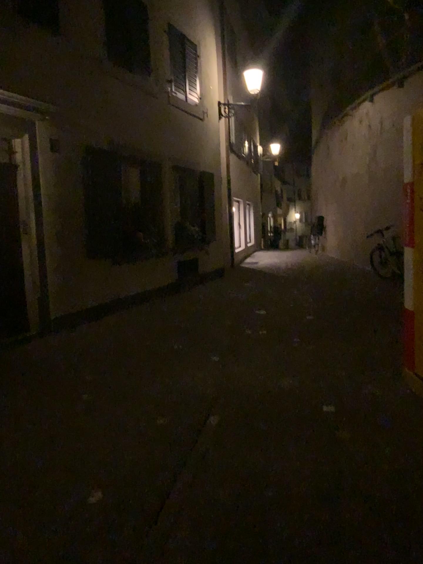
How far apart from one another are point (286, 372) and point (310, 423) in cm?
106

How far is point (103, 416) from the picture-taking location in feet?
11.7

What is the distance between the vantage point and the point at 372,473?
2.67m

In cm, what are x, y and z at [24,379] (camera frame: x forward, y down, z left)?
(439, 97, 175)

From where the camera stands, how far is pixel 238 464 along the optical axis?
2871 millimetres

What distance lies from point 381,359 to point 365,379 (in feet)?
1.57

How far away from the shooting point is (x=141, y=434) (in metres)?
3.29

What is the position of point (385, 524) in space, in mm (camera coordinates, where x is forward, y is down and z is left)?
(2207, 1170, -824)

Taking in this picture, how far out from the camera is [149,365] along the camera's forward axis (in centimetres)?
473

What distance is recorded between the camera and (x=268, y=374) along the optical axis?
4426 mm

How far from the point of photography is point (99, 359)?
489cm

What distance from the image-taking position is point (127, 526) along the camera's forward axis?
2.32 meters

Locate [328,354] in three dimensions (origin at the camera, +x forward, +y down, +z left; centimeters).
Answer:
(475, 80, -119)

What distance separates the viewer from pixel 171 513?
2.42 meters

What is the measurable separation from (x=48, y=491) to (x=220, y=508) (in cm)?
97

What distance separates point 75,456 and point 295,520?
1445 mm
